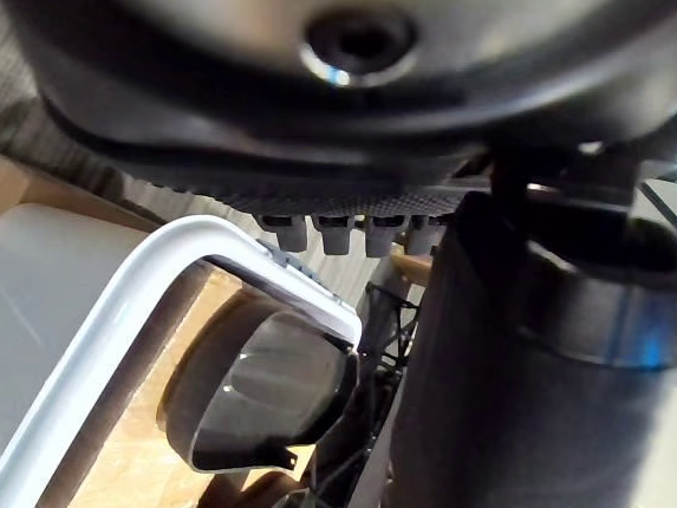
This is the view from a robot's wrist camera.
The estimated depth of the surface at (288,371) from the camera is 14.9 in.
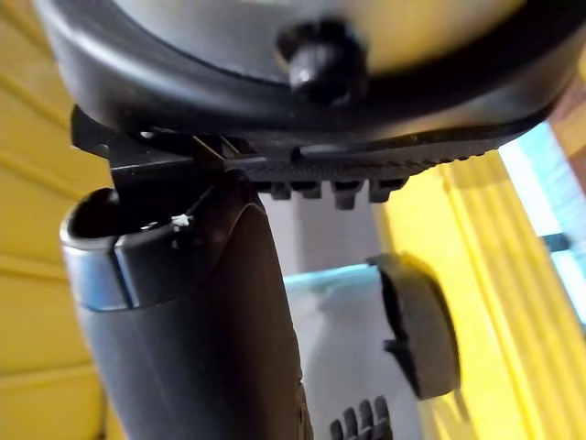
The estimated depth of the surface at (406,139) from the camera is 2.6 in.
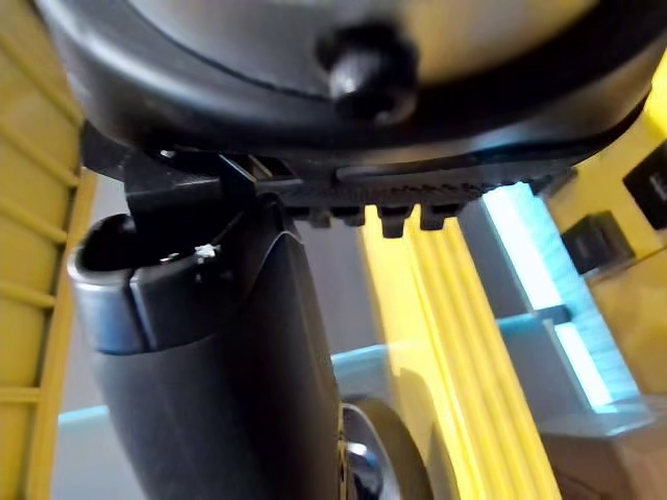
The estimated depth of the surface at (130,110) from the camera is 2.2 in.
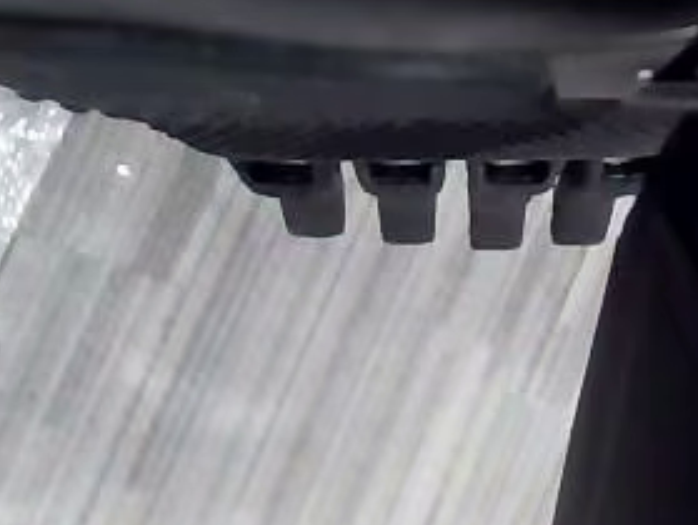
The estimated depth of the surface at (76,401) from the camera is 26.1 in.
